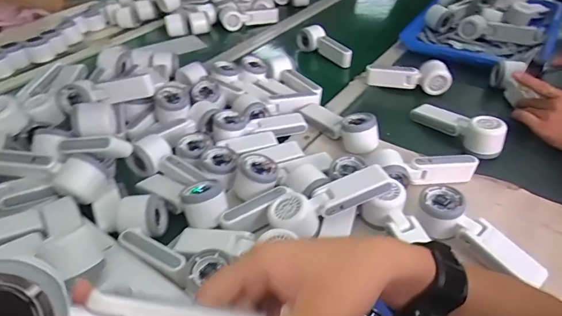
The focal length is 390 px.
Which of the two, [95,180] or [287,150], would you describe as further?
[287,150]

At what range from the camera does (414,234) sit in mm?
502

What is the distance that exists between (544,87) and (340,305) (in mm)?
650

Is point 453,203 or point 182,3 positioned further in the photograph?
point 182,3

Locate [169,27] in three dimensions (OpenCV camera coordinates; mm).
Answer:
(-300, -351, 1050)

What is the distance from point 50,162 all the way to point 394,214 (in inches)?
18.82

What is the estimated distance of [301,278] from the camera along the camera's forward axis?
245 millimetres

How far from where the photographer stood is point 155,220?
1.758 ft

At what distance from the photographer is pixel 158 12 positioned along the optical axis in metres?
1.14

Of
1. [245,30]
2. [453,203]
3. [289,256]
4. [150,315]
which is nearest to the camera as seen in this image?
[150,315]

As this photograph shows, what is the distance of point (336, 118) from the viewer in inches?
28.05

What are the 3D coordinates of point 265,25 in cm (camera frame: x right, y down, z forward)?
(-4.5, -38.3, 113.2)

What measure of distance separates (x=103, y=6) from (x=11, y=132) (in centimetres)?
67.0

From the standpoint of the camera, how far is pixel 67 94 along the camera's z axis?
2.234ft

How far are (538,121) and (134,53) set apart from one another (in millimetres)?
809

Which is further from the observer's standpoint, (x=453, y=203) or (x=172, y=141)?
(x=172, y=141)

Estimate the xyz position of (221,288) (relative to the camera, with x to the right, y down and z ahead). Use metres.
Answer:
(-0.038, 0.084, 0.250)

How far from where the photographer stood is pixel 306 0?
1.18 m

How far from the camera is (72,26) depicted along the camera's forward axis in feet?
3.43

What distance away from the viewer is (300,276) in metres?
0.25

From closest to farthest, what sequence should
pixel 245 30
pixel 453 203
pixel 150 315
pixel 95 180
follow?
pixel 150 315 → pixel 453 203 → pixel 95 180 → pixel 245 30

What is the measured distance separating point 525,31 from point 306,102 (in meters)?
0.66

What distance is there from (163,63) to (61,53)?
34.1 cm
